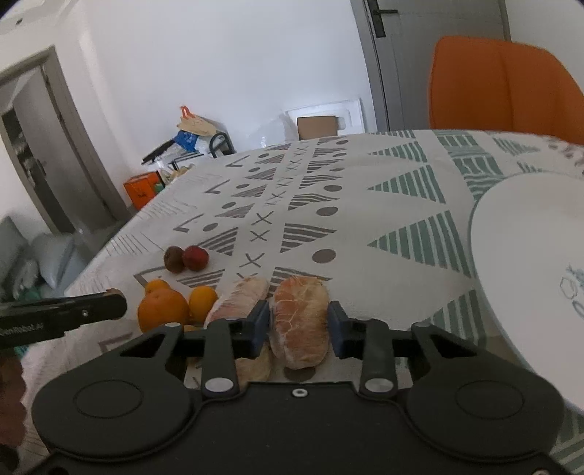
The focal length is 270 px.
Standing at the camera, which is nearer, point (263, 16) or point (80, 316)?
point (80, 316)

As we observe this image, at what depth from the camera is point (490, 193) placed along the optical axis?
15.7cm

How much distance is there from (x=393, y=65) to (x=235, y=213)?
1416mm

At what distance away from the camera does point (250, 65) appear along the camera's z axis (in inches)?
54.80

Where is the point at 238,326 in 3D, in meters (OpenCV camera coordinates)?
(-0.023, 0.032, 0.096)

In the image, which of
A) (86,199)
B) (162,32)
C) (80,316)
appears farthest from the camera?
(86,199)

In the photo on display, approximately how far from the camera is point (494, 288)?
0.370 ft

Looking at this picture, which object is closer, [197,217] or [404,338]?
[404,338]

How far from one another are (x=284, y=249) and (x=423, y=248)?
112 millimetres

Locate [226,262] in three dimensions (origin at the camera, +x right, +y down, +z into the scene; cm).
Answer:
(-6.5, 1.8, 23.7)

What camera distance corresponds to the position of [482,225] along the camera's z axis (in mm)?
142

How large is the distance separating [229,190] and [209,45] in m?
1.611

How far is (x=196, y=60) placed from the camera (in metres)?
1.423

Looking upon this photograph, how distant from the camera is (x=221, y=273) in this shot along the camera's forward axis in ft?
0.747

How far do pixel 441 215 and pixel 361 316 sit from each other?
11.4 cm

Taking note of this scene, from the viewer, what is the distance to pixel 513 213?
0.499 ft

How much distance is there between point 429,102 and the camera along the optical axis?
0.467m

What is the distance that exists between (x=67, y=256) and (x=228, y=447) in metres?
1.610

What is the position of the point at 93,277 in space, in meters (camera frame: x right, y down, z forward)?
(-0.277, 0.049, 0.287)

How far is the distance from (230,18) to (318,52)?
1.974 ft

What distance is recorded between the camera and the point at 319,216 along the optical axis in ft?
0.800

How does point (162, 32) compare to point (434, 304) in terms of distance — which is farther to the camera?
point (162, 32)

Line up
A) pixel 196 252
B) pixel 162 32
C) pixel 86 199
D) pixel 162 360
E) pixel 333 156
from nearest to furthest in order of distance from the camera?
pixel 162 360
pixel 196 252
pixel 333 156
pixel 162 32
pixel 86 199
